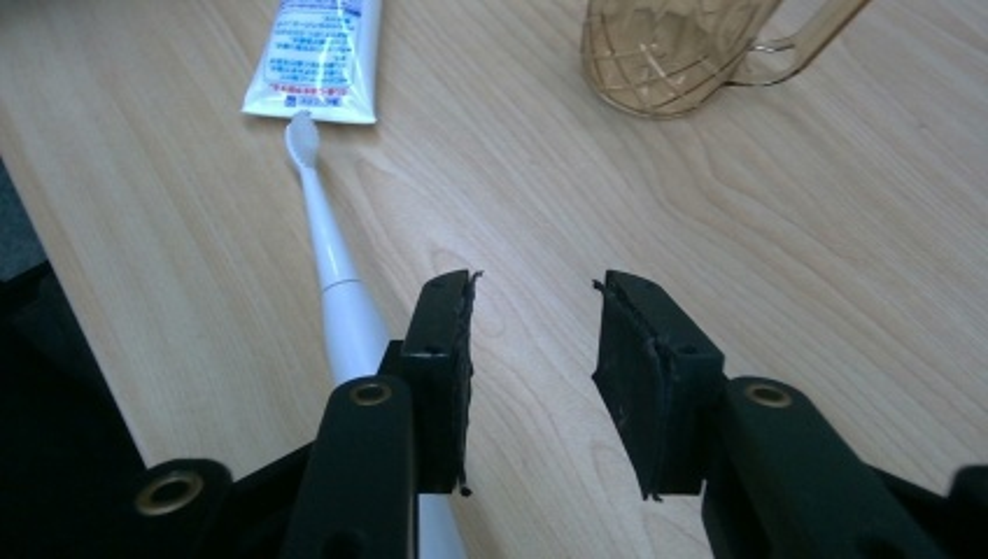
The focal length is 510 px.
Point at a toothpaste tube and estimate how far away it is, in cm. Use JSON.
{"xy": [313, 75], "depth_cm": 22.8}
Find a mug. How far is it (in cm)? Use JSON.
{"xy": [667, 47], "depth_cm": 19.6}
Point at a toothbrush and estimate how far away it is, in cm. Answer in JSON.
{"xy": [355, 331], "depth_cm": 18.2}
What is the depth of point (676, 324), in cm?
8.1
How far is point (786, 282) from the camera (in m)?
0.20
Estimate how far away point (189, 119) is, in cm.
23.4
